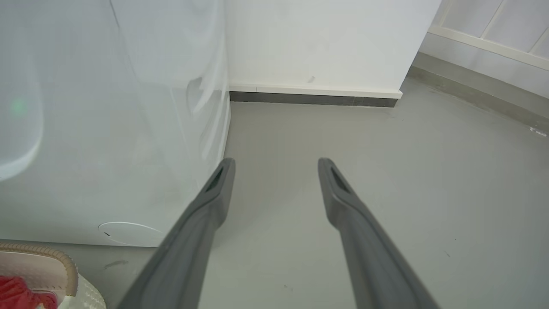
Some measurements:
The estimated depth of the spot at pixel x=312, y=20 from the camera is 68.5 centimeters.
The estimated depth of the spot at pixel x=251, y=213 from the camera is 52.5 centimeters.
The estimated depth of the spot at pixel x=461, y=257 from the camera is 47.2 centimeters.
